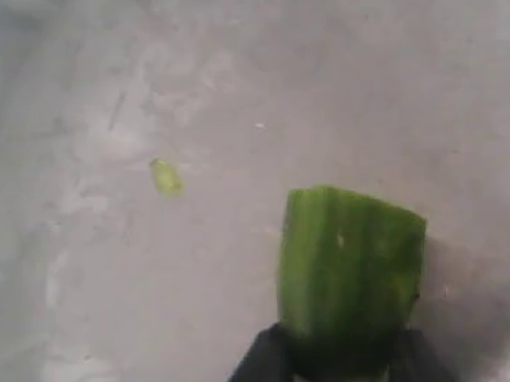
To group a napkin with the vegetable located at column 351, row 274, which side of the photo, left or right, should it be placed on? Format: JSON
=> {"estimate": "right"}
If we cropped this photo down to only its left half, would the part of the plate located at column 101, row 109 still be in it? Format: JSON
=> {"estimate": "yes"}
